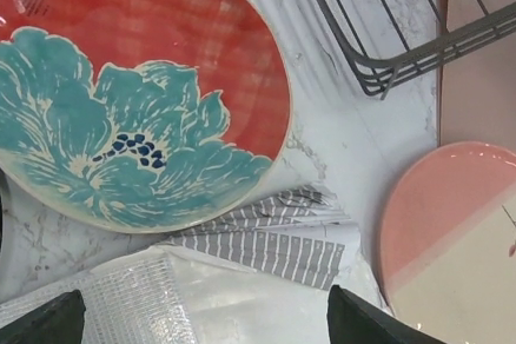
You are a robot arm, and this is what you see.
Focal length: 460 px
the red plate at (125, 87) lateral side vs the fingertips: left
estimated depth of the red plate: 321 millimetres
